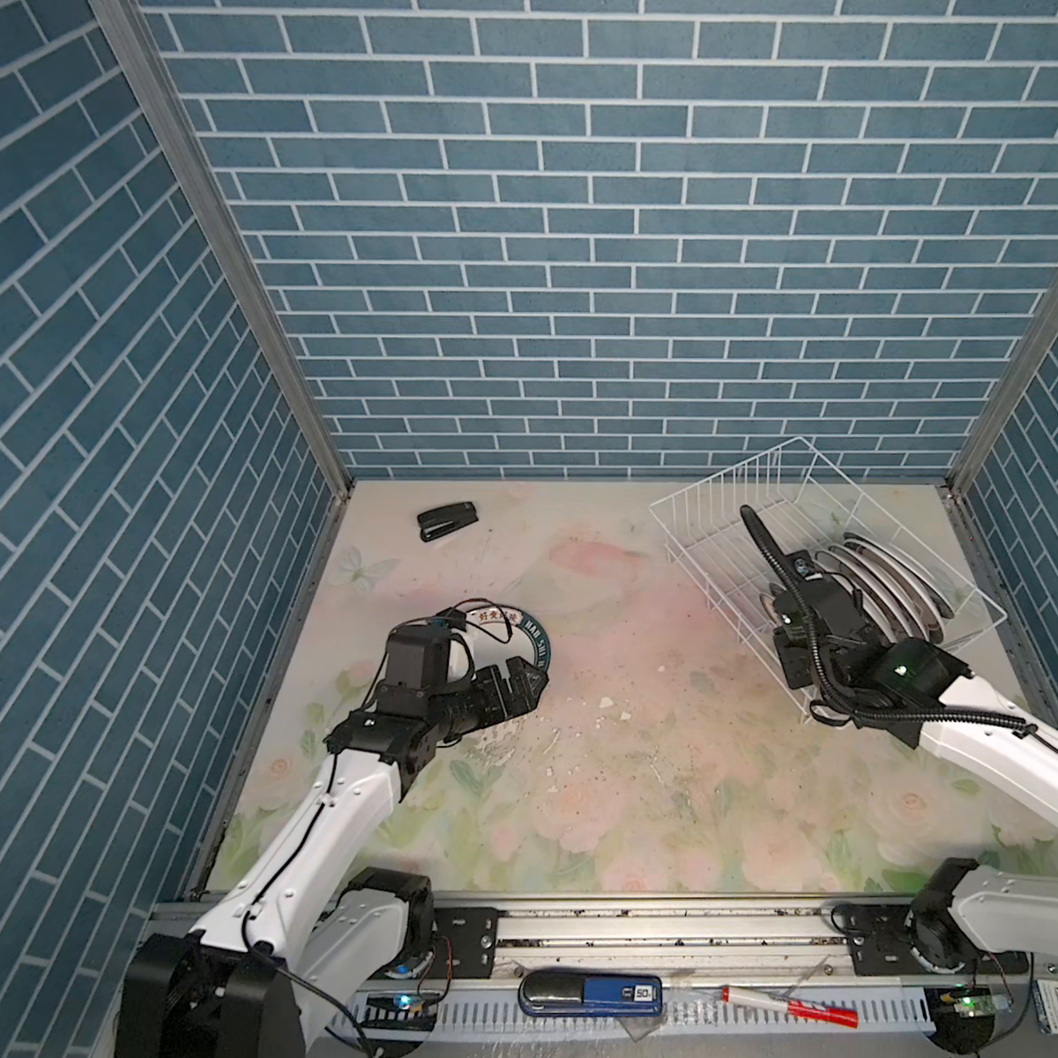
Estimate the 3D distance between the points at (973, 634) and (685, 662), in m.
0.41
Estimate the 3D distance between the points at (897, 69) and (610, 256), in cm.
40.7
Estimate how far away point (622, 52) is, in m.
0.74
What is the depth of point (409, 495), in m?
1.23
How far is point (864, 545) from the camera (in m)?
0.93
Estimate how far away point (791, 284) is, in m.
0.96
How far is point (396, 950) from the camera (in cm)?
62.7
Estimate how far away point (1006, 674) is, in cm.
99.5
